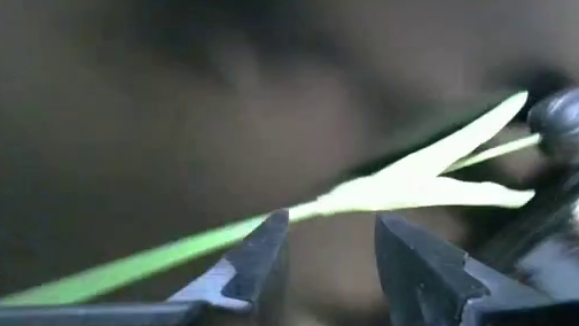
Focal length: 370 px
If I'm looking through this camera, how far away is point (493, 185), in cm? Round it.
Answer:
~21 cm
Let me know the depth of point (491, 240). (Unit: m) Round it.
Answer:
~0.23 m
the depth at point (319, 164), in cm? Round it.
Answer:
~17 cm
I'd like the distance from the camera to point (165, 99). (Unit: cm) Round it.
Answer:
~14 cm
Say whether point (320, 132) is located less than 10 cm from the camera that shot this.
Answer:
no
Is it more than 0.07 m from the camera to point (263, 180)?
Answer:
yes
